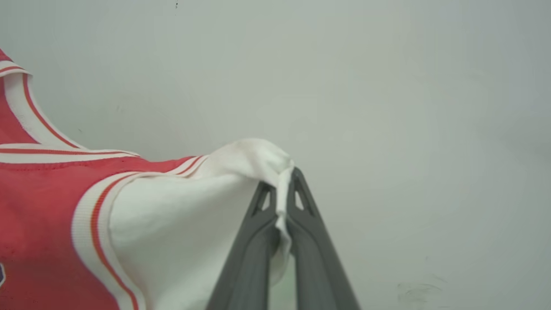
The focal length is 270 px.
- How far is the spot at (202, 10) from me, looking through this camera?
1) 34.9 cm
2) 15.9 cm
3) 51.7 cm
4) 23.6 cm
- 3
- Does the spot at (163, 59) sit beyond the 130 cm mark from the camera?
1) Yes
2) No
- 2
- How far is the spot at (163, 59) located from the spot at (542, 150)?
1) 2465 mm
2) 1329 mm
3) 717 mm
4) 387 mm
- 3
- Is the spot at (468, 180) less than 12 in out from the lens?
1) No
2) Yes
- 1
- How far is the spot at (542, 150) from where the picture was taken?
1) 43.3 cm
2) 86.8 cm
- 1
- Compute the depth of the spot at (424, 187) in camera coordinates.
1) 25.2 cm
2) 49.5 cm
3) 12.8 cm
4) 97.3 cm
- 2
